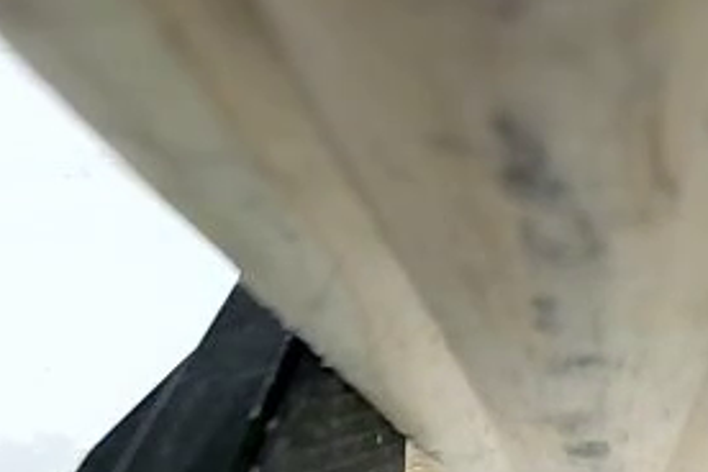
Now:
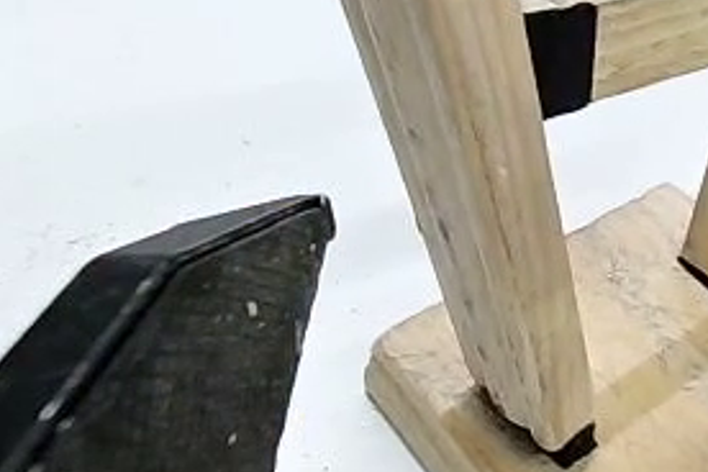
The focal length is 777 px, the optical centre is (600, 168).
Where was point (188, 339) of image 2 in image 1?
on the gripper
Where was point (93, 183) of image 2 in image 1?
out of view
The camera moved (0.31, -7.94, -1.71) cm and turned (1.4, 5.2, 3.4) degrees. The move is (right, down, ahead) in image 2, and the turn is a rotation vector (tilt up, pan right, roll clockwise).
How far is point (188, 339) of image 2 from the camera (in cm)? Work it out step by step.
In image 1: it moves with the camera, so can't triangulate
Depth by eye ~ 7.1 cm
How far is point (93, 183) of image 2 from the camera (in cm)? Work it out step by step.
In image 1: out of view, so can't triangulate
Depth by eye ~ 28.8 cm
